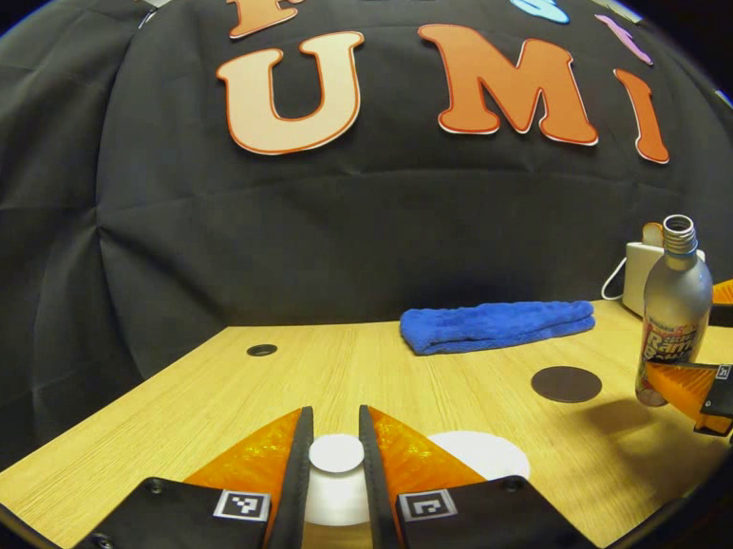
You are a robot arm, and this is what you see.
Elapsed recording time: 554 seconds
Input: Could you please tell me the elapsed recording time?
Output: 554 seconds
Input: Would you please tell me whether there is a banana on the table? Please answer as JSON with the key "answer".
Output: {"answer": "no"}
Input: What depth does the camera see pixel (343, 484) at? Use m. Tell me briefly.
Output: The depth at pixel (343, 484) is 0.085 metres.
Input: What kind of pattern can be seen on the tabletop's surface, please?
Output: A light wood grain
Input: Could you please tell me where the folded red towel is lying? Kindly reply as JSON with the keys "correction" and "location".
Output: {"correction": "The folded towel is blue, not red.", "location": "at the back of the table, in front of the black cloth"}
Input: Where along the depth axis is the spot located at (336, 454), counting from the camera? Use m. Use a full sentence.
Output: The photo places the spot located at (336, 454) at a depth of 0.100 metres.
